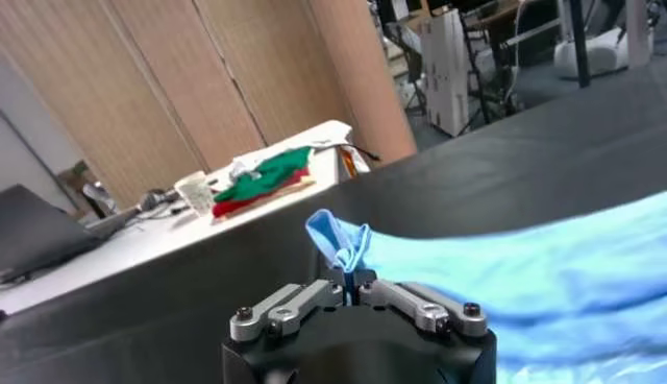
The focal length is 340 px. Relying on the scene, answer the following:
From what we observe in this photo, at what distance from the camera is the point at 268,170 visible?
78.0 cm

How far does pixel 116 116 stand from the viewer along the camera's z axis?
5.137 feet

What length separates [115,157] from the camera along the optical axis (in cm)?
161.7

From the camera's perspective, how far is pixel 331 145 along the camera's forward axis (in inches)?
36.47

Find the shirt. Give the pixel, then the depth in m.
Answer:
(543, 261), 0.291 m

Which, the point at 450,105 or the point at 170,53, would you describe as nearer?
the point at 170,53

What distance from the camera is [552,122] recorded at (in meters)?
0.52

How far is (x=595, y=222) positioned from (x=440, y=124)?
8.743ft

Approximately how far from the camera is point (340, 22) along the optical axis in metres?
1.46

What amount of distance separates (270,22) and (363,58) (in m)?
0.48

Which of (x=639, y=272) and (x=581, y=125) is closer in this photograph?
(x=639, y=272)

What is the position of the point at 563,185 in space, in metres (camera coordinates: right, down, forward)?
(0.250, -0.011, 0.375)

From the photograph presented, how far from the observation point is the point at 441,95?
8.603 feet

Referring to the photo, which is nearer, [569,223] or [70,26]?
[569,223]

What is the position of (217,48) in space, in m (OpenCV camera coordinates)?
(-0.537, -0.658, 1.532)

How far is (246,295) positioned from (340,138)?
625mm

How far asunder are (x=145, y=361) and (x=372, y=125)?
145.1cm

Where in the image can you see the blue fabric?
(339, 239)

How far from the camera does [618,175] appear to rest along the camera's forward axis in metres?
0.35
